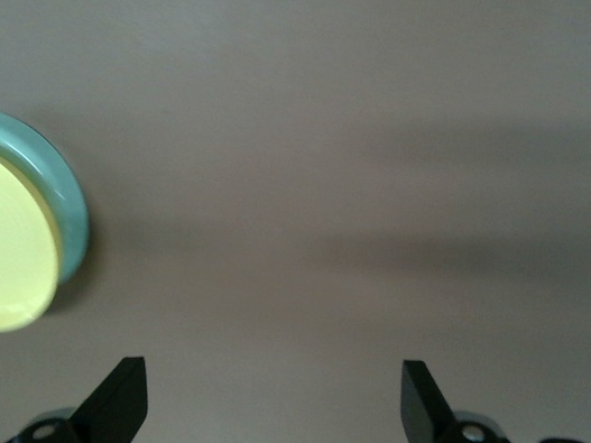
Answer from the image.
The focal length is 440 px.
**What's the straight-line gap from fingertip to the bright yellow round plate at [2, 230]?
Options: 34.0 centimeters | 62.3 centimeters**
34.0 centimeters

